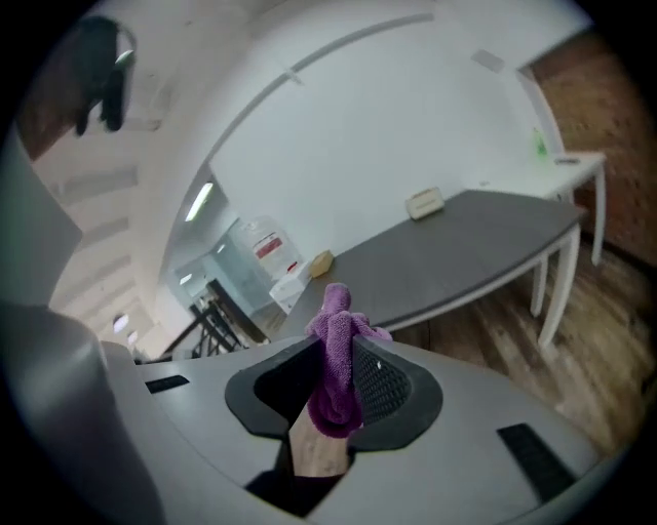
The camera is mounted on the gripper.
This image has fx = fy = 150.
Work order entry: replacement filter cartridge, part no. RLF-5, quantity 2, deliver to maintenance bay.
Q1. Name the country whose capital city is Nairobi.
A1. Nairobi is the capital of Kenya.

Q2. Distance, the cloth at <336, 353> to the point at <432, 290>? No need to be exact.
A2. 14 inches

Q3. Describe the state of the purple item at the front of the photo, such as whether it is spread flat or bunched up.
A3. It is bunched up rather than spread flat.

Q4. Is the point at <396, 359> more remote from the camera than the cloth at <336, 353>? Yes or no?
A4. no

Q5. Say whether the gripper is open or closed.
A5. The gripper is closed on a purple cloth.

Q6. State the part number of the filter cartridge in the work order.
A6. RLF-5

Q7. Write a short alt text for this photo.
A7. Gripper holding a purple cloth near a grey table

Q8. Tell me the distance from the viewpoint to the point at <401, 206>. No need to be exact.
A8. 36 inches

